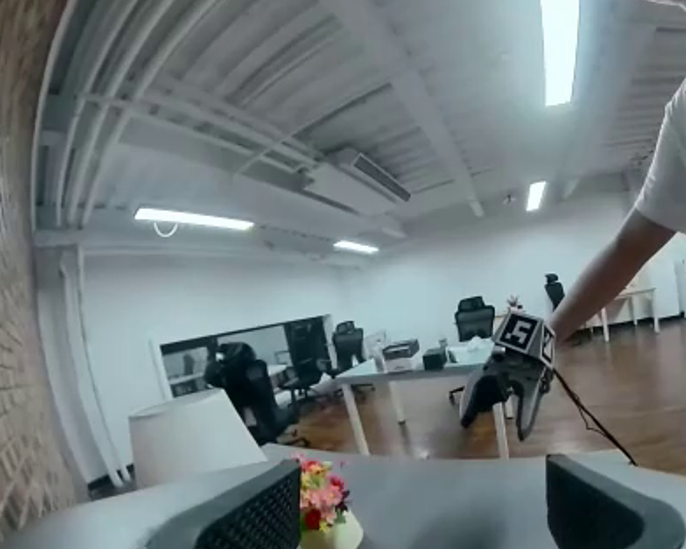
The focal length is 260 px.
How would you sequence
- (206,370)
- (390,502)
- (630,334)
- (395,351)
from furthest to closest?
(630,334) → (206,370) → (395,351) → (390,502)

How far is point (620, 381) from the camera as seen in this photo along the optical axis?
151.8 centimetres

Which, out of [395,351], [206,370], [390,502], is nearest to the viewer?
[390,502]

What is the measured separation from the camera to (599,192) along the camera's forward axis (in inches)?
123.72

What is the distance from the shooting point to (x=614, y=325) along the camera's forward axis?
2.888 metres

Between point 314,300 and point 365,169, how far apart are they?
303.6cm

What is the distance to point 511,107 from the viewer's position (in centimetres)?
206.0

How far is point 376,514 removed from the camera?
425mm

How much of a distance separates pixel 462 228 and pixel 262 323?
12.346 feet

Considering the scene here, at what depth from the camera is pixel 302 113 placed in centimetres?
221.4

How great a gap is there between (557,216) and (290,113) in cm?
419.2

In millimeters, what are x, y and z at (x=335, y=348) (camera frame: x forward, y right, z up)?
(3612, -119, -1011)

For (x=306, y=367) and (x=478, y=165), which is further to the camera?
(x=306, y=367)

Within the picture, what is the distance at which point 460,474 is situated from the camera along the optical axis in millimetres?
469

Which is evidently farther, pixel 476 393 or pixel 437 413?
pixel 437 413

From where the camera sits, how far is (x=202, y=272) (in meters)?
3.789

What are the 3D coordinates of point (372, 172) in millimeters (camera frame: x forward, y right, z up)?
(2830, 287, 1098)

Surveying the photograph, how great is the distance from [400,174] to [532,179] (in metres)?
2.053

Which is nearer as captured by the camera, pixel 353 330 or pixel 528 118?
pixel 528 118

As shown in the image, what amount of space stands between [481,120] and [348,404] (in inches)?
115.66

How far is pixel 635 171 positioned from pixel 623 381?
11.633ft

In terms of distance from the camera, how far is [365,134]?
8.493ft

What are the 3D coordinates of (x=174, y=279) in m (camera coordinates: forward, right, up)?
(3.472, -2.257, -0.007)
